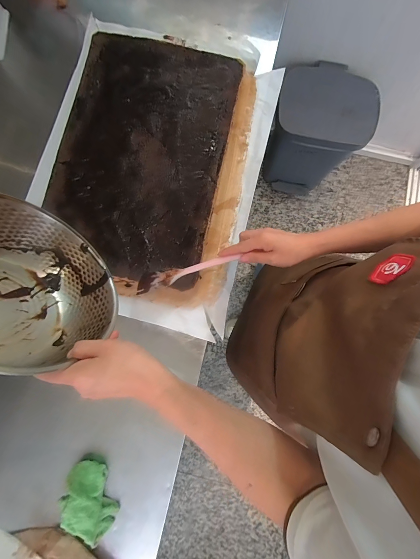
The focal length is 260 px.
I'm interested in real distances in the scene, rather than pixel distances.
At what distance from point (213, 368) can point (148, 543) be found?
2.705 feet

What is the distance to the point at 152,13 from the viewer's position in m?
0.64

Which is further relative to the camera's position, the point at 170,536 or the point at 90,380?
the point at 170,536

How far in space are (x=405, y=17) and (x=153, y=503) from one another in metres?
1.70

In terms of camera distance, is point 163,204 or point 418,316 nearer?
point 418,316

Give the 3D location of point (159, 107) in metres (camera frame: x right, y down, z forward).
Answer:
(-0.115, -0.393, 0.573)

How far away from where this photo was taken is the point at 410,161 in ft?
4.68

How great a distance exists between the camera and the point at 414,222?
35.5 centimetres

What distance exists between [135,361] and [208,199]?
1.231 ft

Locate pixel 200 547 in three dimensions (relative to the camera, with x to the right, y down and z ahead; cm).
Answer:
(-4.5, 127.9, 128.8)

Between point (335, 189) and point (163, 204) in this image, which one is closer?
point (163, 204)

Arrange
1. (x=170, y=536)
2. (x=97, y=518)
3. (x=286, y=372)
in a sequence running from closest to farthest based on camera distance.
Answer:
(x=286, y=372) → (x=97, y=518) → (x=170, y=536)

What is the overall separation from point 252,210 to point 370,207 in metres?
0.67

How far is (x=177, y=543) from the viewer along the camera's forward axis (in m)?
1.28

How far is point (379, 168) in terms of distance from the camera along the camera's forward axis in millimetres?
1468

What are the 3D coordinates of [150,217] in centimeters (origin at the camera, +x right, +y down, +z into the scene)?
(-12.6, -13.5, 54.8)

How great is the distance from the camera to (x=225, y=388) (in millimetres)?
1339

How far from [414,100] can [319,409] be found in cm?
156.0

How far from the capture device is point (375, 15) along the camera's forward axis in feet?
3.17

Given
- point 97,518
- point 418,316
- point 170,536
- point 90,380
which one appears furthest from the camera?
point 170,536

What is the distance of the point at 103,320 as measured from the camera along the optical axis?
0.40 m

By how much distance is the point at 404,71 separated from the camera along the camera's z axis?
1076 millimetres

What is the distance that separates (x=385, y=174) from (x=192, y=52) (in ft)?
4.50
